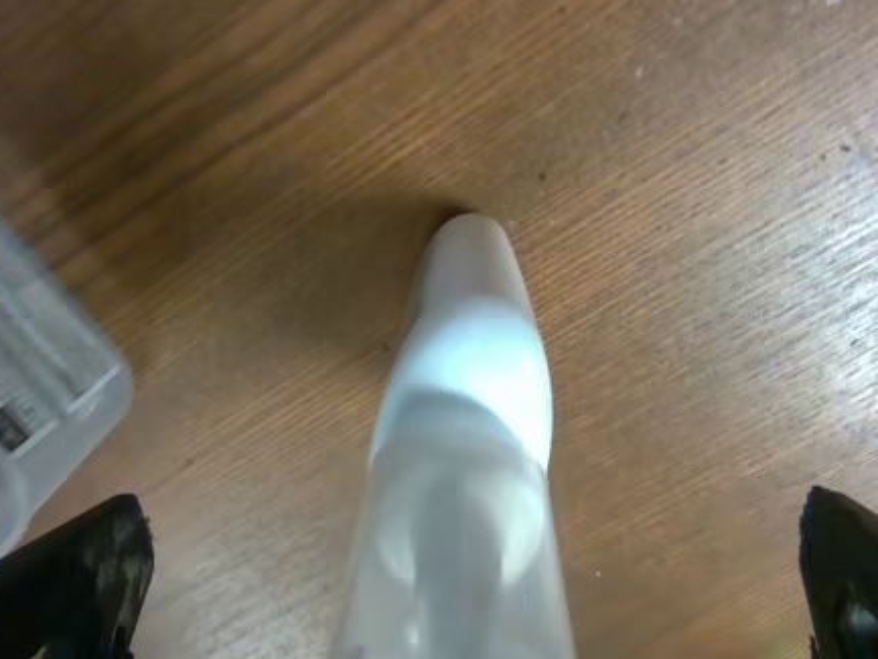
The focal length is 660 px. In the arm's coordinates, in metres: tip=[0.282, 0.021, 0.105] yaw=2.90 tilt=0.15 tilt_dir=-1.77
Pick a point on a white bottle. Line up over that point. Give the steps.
White bottle: at (481, 408)
Spot straight below the gripper: (454, 303)
Error right in the image ≈ 0.005 m
Error up in the image ≈ 0.013 m (measured in the arm's xy plane; from this camera angle, the point appears below the landing spot)
Image right, in the arm's axes = (cos(yaw), sin(yaw)) = (cos(2.90), sin(2.90)) = (-0.971, 0.239)
Image up, in the arm's axes = (-sin(yaw), cos(yaw)) = (-0.239, -0.971)
Move = error right × image right + error up × image up = 0.005 × (-0.971, 0.239) + 0.013 × (-0.239, -0.971) = (-0.008, -0.011) m
Target = tip + move = (0.282, 0.021) + (-0.008, -0.011) = (0.274, 0.010) m
Distance to move = √((-0.008)² + (-0.011)²) = 0.014 m
Lined up already (within 0.02 m)? 0.014 < 0.02, so yes
